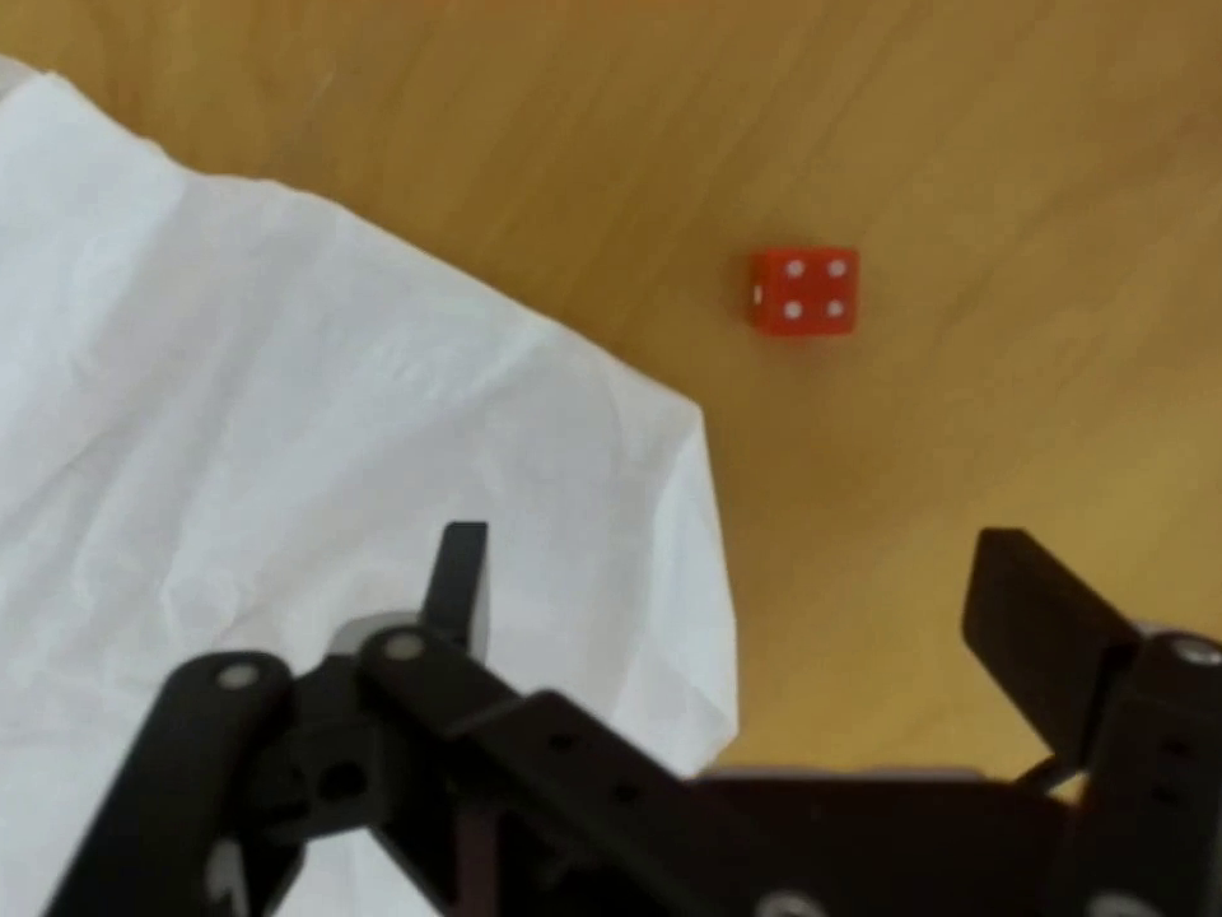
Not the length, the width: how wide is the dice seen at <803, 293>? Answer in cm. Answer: That'd be about 1.8 cm.
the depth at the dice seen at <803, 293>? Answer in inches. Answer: About 6.5 in from the camera.
